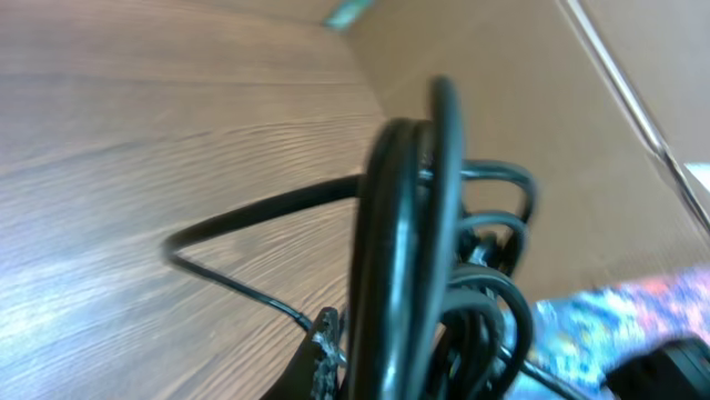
Question: Where along the depth axis is the spot at pixel <433, 71>, counting from the camera? In cm, please.
Answer: 81.6

Question: From this vantage point, how far off is the spot at pixel <572, 45>? In cm, please.
Answer: 64.8

Question: Let me know the depth of the spot at pixel <318, 360>. In cm, please.
Answer: 6.6

Question: How far off is the spot at pixel <344, 69> from whoever took this picture? In cm, please.
Answer: 86.7

